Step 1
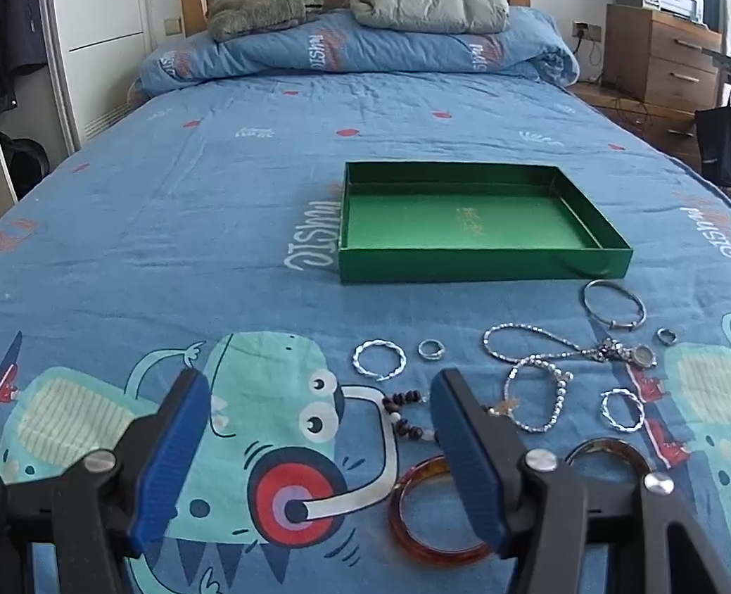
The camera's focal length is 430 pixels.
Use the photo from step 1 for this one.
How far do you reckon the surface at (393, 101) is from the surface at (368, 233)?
63 centimetres
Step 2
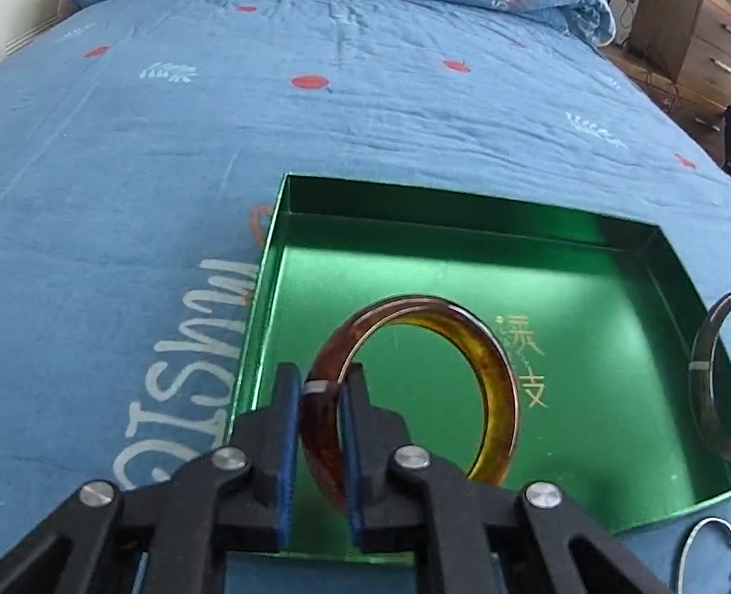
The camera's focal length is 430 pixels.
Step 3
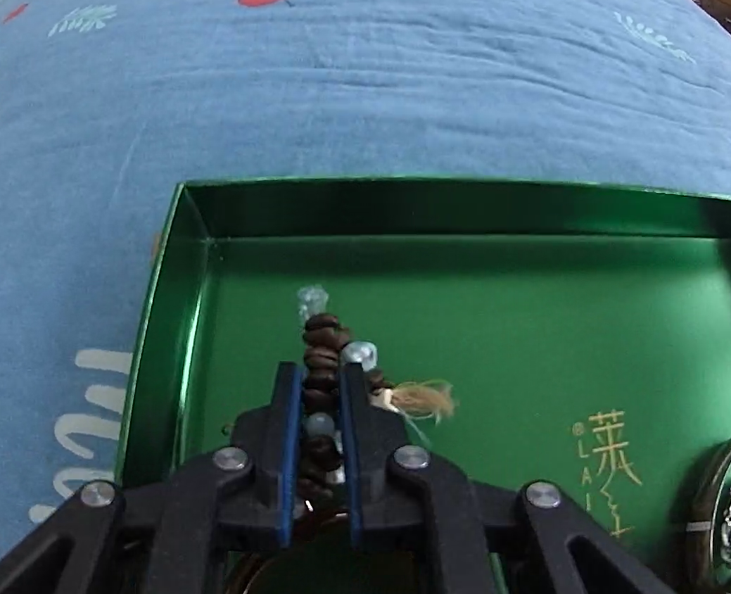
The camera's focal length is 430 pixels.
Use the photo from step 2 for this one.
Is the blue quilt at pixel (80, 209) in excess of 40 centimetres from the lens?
nope
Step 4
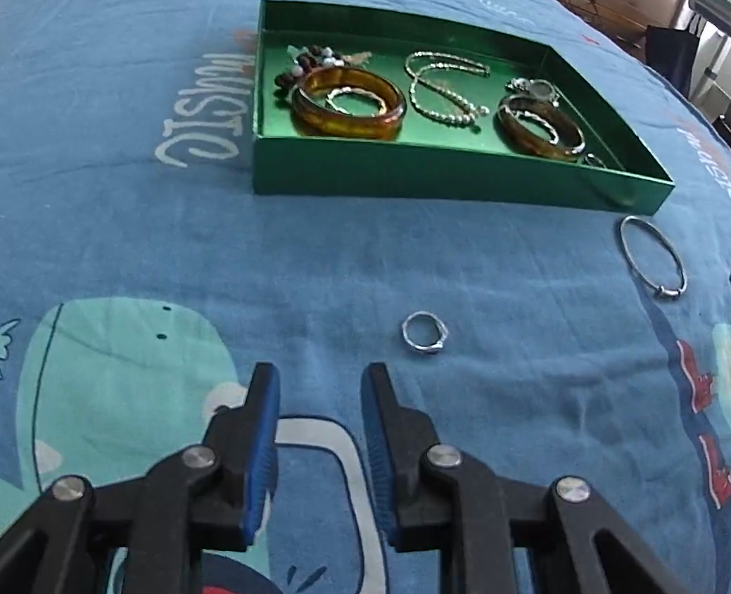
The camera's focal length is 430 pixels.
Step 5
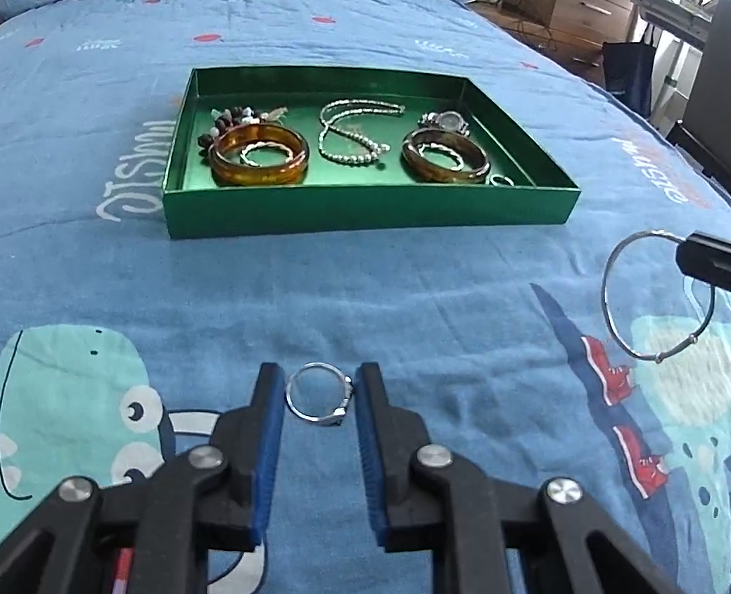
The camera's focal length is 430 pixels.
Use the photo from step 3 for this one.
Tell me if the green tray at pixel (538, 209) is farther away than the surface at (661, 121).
nope
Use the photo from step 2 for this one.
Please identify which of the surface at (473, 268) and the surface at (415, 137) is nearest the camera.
the surface at (473, 268)
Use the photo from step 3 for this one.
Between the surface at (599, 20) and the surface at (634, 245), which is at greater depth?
the surface at (599, 20)
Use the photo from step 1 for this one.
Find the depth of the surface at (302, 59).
124 centimetres
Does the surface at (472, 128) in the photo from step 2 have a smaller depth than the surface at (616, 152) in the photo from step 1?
yep
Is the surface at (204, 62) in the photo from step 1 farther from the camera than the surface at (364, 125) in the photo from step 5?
yep
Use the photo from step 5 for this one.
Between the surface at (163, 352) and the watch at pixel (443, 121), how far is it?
31 centimetres
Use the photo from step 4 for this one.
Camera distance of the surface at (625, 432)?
18 centimetres
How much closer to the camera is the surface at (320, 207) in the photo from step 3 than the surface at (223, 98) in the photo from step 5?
23 centimetres
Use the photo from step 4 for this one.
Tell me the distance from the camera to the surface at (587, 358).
20 centimetres
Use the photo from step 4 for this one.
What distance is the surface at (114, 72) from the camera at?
26 centimetres
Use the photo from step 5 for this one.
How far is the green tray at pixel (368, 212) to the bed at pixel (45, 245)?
22 centimetres
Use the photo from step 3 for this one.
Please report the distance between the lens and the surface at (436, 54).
24 centimetres
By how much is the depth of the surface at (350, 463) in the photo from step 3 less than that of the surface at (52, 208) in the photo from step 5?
16 centimetres
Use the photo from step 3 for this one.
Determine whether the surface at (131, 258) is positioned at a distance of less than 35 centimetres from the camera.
yep
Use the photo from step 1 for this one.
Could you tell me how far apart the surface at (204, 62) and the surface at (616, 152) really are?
126 centimetres
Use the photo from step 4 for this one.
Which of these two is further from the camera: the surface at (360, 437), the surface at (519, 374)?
the surface at (519, 374)
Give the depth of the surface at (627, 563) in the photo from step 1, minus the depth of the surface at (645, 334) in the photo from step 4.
-15 centimetres
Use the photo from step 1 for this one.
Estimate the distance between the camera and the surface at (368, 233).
46 centimetres
